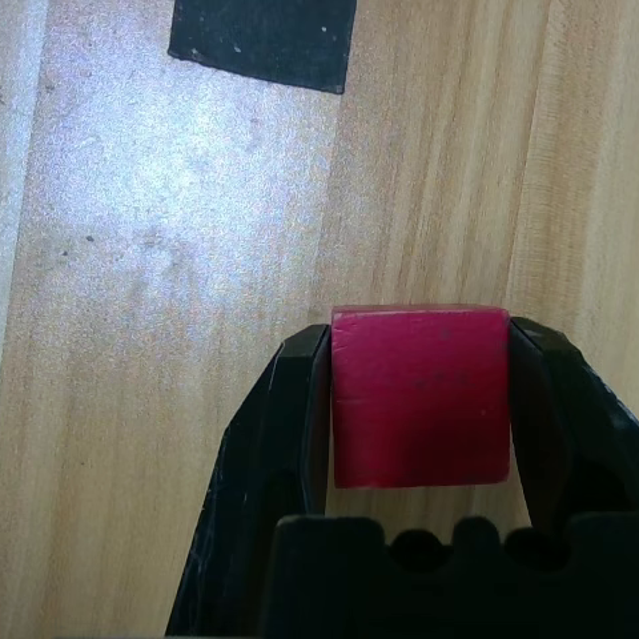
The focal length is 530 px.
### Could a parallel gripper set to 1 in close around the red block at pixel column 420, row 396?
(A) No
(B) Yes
A

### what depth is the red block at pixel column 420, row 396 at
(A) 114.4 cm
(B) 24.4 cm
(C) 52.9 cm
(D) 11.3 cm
D

